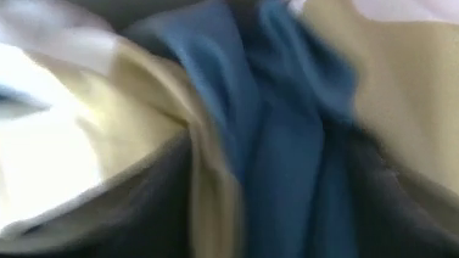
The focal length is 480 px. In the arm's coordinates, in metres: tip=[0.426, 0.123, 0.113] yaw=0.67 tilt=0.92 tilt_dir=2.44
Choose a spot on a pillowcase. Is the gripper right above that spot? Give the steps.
Pillowcase: pixel (284, 133)
Going straight down, the gripper lands at: (276, 137)
Gap right in the picture ~ 0.002 m
Gap up in the picture ~ 0.001 m
Picture right, in the arm's axes = (cos(yaw), sin(yaw)) = (cos(0.67), sin(0.67)) = (0.784, 0.621)
Picture up, in the arm's axes = (-sin(yaw), cos(yaw)) = (-0.621, 0.784)
Move = gap right * picture right + gap up * picture up = 0.002 * (0.784, 0.621) + 0.001 * (-0.621, 0.784) = (0.001, 0.002) m
Goal = tip + move = (0.426, 0.123) + (0.001, 0.002) = (0.427, 0.125) m
Length of the move = sqrt(0.001**2 + 0.002**2) = 0.002 m
Lined up (within 0.02 m)? 0.002 < 0.02, so yes
